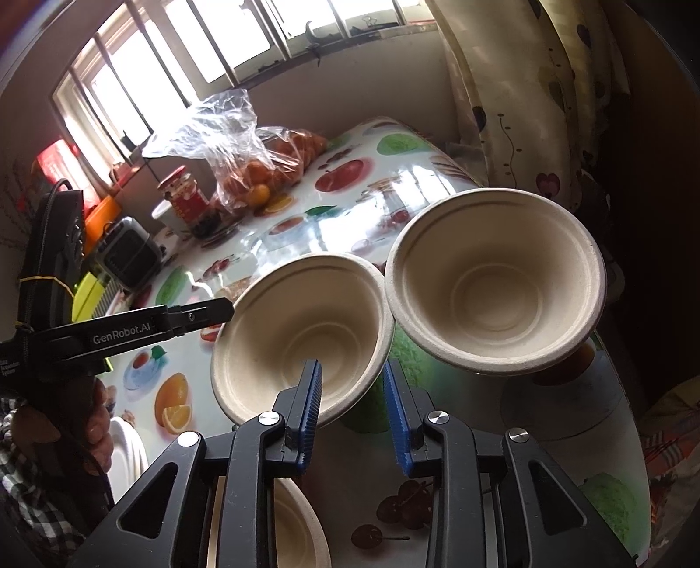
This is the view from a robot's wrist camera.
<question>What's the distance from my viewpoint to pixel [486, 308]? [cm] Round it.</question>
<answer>Roughly 17cm from the viewpoint.</answer>
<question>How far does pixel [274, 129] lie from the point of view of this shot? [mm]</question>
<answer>Maybe 413mm.</answer>
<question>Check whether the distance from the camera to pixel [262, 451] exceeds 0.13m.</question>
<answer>Nope</answer>
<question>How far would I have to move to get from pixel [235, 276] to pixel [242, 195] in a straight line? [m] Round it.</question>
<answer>0.17m or so.</answer>
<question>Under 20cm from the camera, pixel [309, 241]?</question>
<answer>Nope</answer>
